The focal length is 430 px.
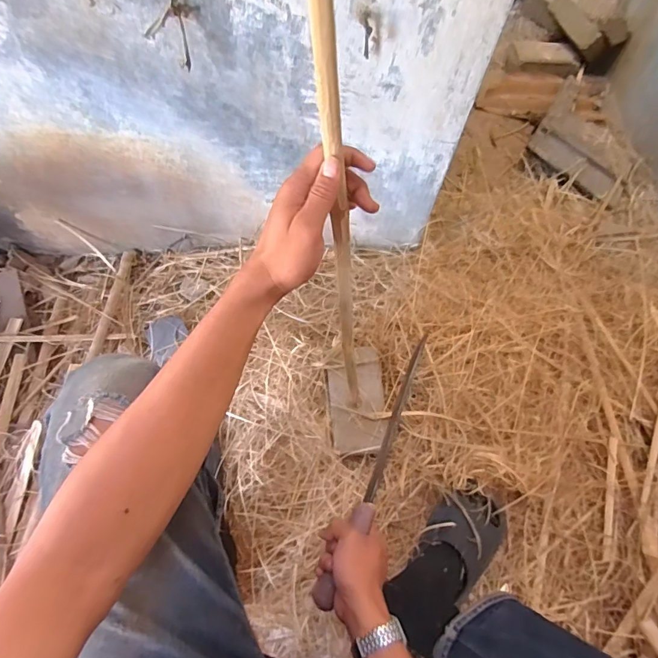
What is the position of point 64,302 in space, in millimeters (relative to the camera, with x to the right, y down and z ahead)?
(-601, -60, 971)

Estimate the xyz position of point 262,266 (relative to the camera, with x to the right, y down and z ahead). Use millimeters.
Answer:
(-56, -53, 361)

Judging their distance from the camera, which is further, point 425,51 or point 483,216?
point 483,216

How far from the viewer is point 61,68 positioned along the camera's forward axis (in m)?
0.632

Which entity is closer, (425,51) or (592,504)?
(425,51)

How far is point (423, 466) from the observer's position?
0.806 m

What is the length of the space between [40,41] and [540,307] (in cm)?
98.2

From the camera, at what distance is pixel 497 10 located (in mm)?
559

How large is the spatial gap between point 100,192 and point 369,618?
2.863 ft

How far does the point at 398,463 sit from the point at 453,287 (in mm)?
443

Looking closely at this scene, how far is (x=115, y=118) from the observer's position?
2.324ft

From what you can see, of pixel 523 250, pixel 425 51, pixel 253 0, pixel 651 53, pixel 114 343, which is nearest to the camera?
pixel 253 0

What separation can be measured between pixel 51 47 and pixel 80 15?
78mm

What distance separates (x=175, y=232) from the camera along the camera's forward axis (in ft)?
3.245

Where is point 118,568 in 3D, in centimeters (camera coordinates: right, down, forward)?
(-15.1, 17.2, 30.8)

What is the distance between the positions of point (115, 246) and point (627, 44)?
5.285 feet

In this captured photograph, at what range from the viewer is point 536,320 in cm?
91.4

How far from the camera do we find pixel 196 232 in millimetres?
991

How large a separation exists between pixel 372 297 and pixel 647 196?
847 mm

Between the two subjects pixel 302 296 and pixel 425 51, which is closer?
pixel 425 51

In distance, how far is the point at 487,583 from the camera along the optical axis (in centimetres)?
74.9

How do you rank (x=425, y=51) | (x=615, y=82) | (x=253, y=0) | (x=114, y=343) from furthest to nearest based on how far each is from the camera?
(x=615, y=82) → (x=114, y=343) → (x=425, y=51) → (x=253, y=0)

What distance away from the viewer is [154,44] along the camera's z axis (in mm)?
598
